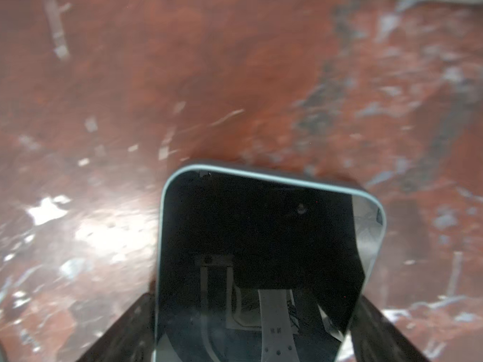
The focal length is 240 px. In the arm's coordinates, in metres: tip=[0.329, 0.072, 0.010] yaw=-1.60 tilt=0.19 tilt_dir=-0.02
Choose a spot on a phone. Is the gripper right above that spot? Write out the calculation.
Phone: at (259, 248)
Going straight down, the gripper lands at: (246, 305)
Error right in the image ≈ 0.004 m
Error up in the image ≈ 0.025 m
Image right, in the arm's axes = (cos(yaw), sin(yaw)) = (cos(-1.60), sin(-1.60)) = (-0.029, -1.000)
Image up, in the arm's axes = (-sin(yaw), cos(yaw)) = (1.000, -0.029)
Move = error right × image right + error up × image up = 0.004 × (-0.029, -1.000) + 0.025 × (1.000, -0.029) = (0.025, -0.005) m
Goal = tip + move = (0.329, 0.072) + (0.025, -0.005) = (0.354, 0.067) m
Length of the move = √(0.025² + (-0.005)²) = 0.025 m
Lined up (within 0.02 m)? 0.025 ≥ 0.02, so no
